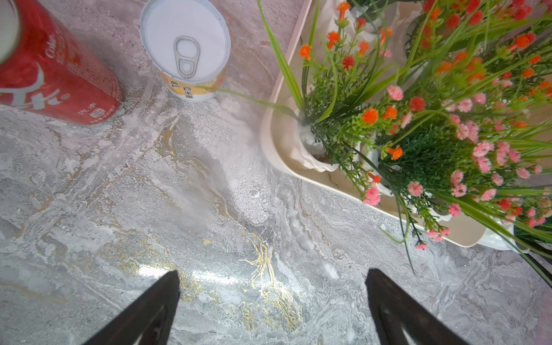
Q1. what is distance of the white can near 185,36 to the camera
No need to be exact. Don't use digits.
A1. seven inches

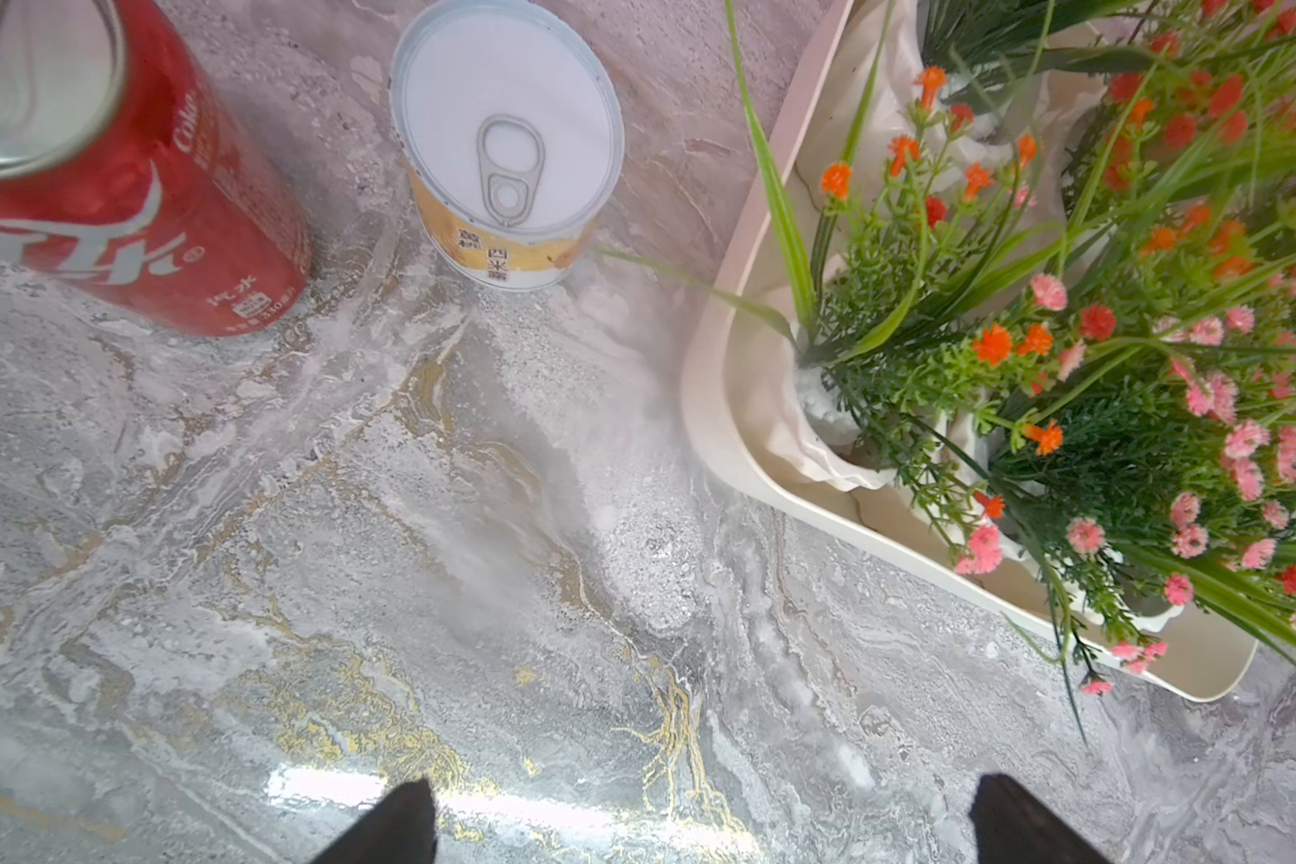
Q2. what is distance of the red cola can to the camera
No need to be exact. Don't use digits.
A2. four inches

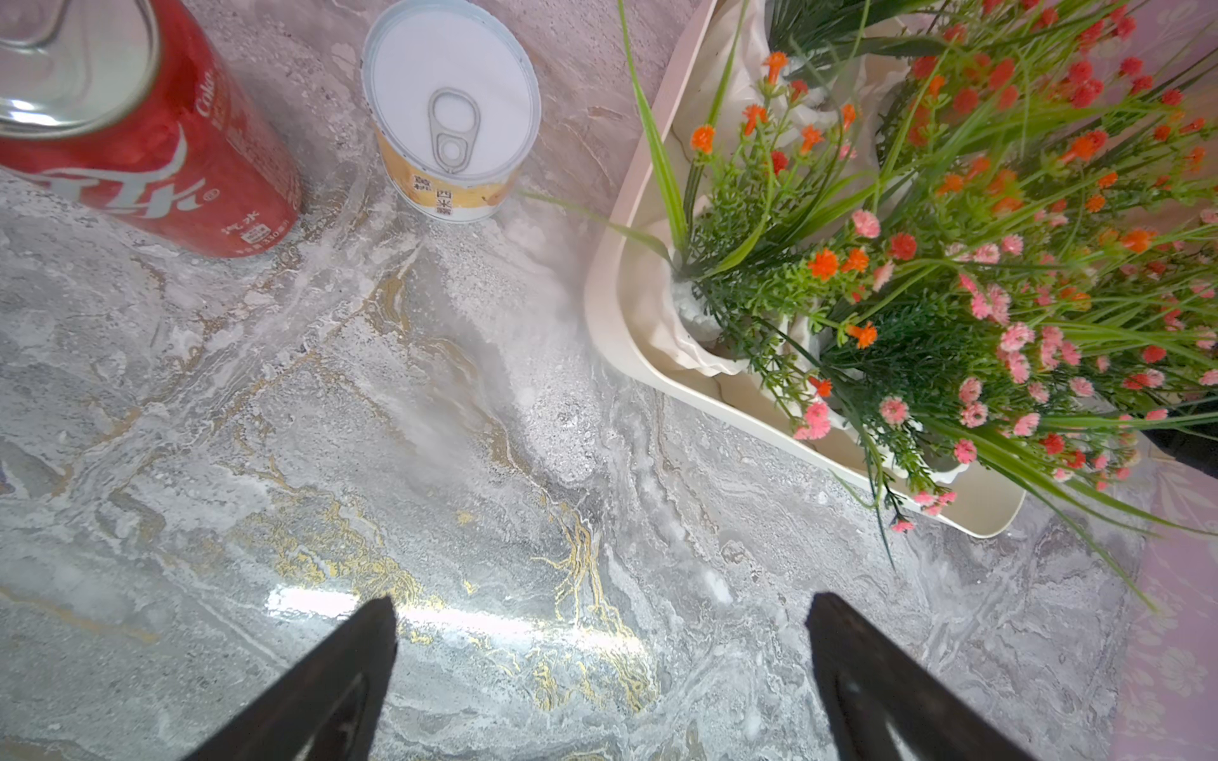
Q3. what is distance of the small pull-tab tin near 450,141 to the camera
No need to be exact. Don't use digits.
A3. seven inches

